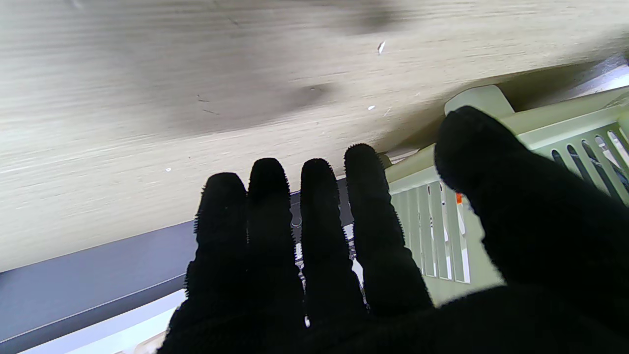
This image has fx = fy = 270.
Let me know the depth of point (227,144). [millimeters] Leave out the unit.
Answer:
188
Camera distance of point (110,211) in millimeters? Leave out the unit.
Answer:
267
Camera distance of point (41,328) in millimeters? Leave out the unit.
Answer:
440
From the camera's point of view, which is nearer: point (186,199) or point (137,328)?
Answer:
point (186,199)
